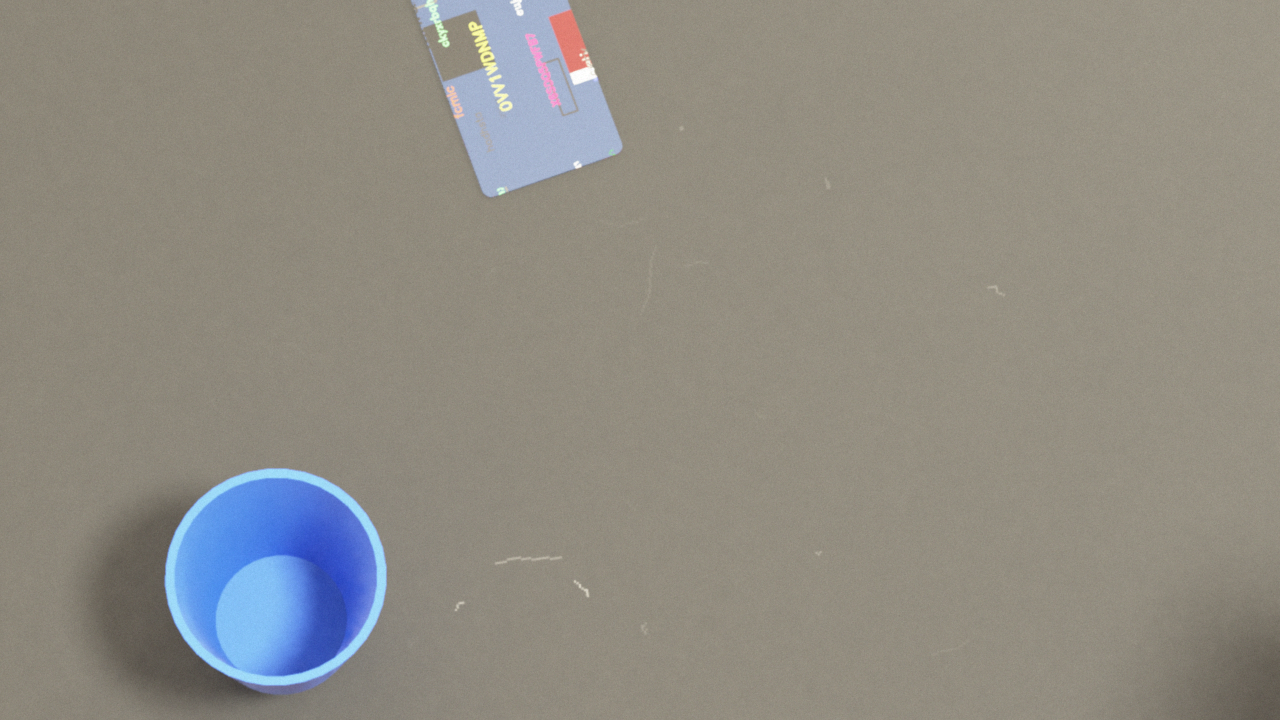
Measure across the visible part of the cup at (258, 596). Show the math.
Real span: about 7.5 cm
Endpoints: (205, 660), (346, 494)
Apparent span = sqrt((346 - 205)^2 + (660 - 494)^2) = 218 px
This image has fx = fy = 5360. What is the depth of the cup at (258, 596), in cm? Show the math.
Distance = focal length * real span / apparent span = 5360 * 7.5 / 218 = 184.4 cm
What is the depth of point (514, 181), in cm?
194.7
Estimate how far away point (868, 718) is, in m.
1.91
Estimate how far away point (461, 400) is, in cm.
192.8
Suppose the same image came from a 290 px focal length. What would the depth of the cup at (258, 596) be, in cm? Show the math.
Distance = focal length * real span / apparent span = 290 * 7.5 / 218 = 10.0 cm
